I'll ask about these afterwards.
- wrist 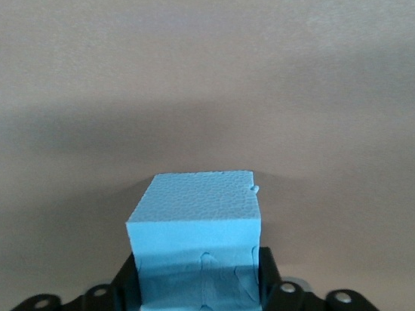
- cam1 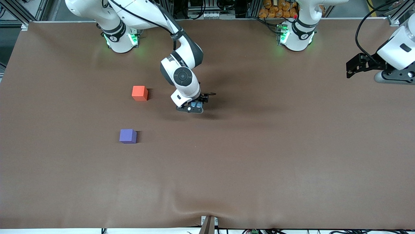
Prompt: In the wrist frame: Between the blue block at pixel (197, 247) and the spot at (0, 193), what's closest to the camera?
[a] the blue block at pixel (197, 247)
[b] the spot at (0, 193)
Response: [a]

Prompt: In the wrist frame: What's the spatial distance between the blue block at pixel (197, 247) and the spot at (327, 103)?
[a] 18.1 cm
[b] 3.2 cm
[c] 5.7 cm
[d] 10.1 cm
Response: [d]

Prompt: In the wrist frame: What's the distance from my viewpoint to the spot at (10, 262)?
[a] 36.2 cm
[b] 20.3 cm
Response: [b]

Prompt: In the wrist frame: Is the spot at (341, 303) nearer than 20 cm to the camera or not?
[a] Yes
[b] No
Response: [a]

